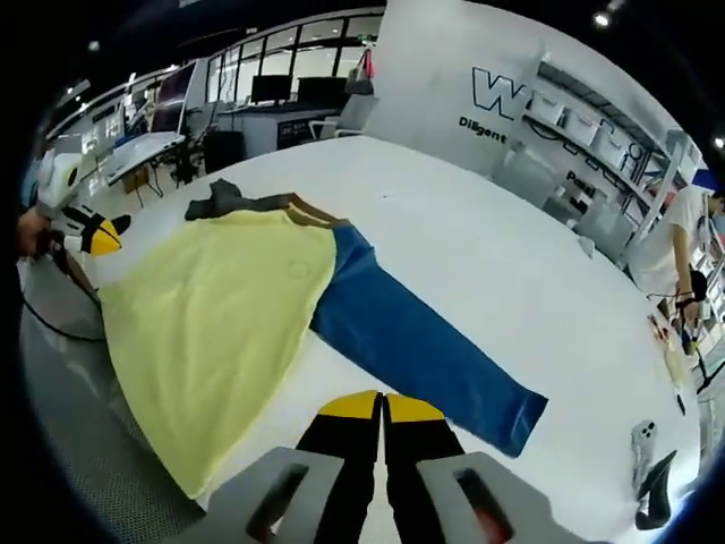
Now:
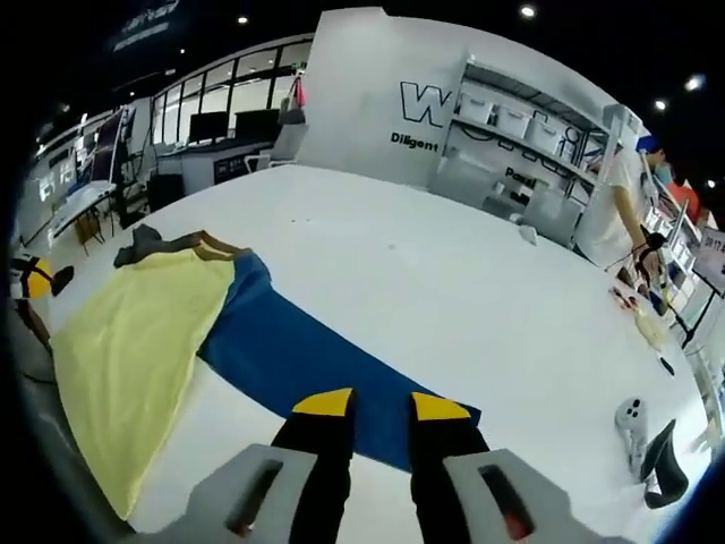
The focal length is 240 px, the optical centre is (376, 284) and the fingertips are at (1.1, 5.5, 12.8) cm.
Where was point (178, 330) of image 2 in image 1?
[279, 295]
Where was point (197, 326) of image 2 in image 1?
[310, 294]
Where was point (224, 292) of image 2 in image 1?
[332, 262]
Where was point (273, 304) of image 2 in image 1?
[382, 281]
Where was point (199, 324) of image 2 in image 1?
[312, 292]
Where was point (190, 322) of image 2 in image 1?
[296, 288]
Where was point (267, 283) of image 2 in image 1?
[373, 260]
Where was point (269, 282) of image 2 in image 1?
[374, 259]
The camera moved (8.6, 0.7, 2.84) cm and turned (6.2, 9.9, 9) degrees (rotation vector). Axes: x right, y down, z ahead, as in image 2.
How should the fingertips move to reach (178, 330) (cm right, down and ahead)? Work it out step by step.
In image 1: (279, 295)
Lens distortion: too large to triangulate
Depth by eye: about 21.6 cm
Right of the camera: about -24.3 cm
Down from the camera: about 5.7 cm
Offset = (right, down, depth) - fingertips = (-24.3, 5.7, 21.6) - (1.1, 5.5, 12.8) = (-25.4, 0.2, 8.8) cm
Would the fingertips close on that exact spot? no
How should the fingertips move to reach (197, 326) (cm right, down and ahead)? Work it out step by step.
In image 1: (310, 294)
Lens distortion: too large to triangulate
Depth by eye: about 22.4 cm
Right of the camera: about -21.2 cm
Down from the camera: about 5.1 cm
Offset = (right, down, depth) - fingertips = (-21.2, 5.1, 22.4) - (1.1, 5.5, 12.8) = (-22.3, -0.4, 9.6) cm
Would the fingertips close on that exact spot? no
